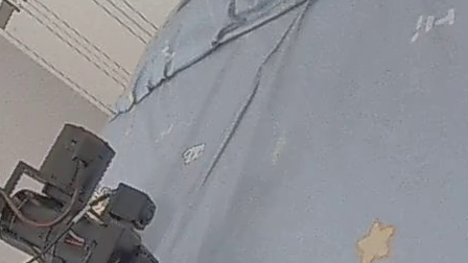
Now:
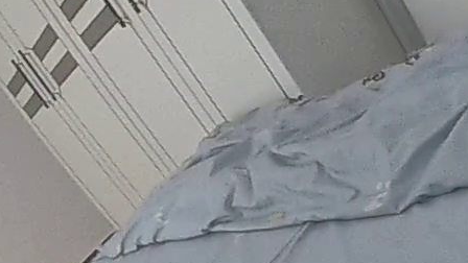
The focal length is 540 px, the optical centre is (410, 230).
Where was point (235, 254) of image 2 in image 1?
[250, 43]
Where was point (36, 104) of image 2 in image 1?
[5, 13]
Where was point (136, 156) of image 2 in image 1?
[116, 32]
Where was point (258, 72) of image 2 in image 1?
out of view
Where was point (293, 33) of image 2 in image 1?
out of view
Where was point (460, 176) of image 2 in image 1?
out of view
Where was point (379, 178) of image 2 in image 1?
out of view
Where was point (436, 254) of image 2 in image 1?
out of view
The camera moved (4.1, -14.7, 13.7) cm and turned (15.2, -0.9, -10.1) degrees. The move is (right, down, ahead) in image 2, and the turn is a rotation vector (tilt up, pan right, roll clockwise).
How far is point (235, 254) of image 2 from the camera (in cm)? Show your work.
In image 1: (250, 43)
Lens distortion: too large to triangulate
Depth ≈ 76.5 cm
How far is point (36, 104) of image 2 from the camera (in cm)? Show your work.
In image 1: (5, 13)
Lens distortion: too large to triangulate
Depth ≈ 197.0 cm
